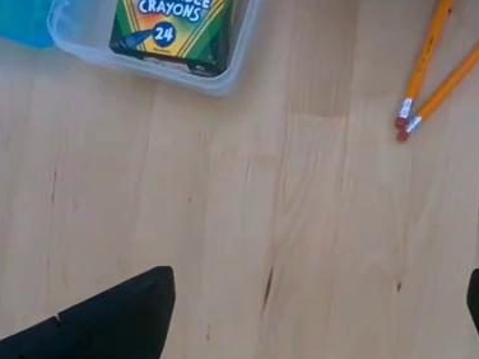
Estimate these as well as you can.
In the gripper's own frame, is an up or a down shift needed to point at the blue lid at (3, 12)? Shift up.
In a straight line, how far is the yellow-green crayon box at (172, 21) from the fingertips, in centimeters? 22.7 centimeters in a straight line.
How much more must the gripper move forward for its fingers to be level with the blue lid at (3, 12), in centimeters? Approximately 21.3 centimeters.
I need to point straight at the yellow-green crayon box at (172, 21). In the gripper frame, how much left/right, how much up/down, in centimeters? It's 8.1 centimeters left and 8.7 centimeters up.
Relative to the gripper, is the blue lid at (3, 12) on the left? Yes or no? Yes.
